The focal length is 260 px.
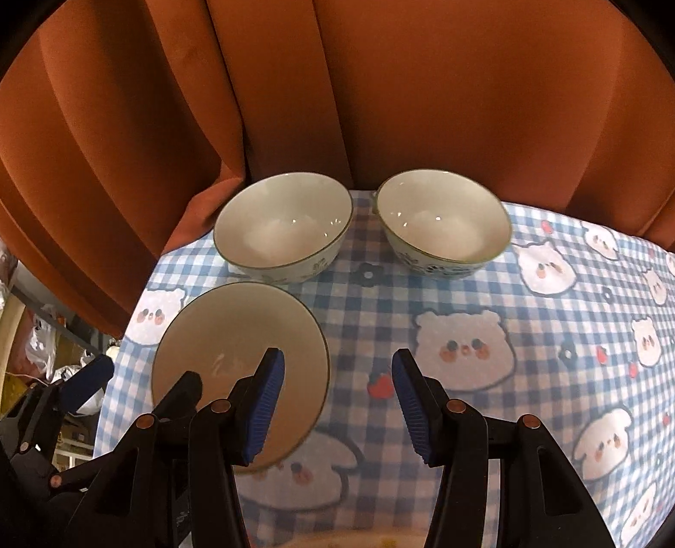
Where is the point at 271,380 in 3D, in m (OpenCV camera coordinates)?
(-0.025, 0.040, 0.093)

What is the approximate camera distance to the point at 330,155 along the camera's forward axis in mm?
294

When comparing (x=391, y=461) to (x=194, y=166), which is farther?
(x=194, y=166)

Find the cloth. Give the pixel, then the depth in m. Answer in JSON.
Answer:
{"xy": [490, 295], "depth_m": 0.236}

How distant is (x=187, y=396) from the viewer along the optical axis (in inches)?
3.96

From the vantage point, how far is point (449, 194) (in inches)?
9.67

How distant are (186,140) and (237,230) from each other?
0.225m

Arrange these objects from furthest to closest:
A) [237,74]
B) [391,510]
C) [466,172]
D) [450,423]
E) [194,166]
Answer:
[194,166]
[466,172]
[237,74]
[391,510]
[450,423]

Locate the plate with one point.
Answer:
[348,546]

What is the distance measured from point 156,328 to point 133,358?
47mm

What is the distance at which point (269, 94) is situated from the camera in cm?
21.4

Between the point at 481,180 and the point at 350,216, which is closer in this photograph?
the point at 350,216

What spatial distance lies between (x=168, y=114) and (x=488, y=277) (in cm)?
46.1

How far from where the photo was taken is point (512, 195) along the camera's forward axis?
0.996 ft

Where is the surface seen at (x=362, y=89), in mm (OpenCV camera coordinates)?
(25, -189, 223)

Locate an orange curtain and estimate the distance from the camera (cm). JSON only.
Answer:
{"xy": [382, 80], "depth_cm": 21.1}

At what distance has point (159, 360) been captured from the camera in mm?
148

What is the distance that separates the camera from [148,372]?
0.696 feet

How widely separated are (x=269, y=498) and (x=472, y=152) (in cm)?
40.6

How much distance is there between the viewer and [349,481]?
0.499 feet
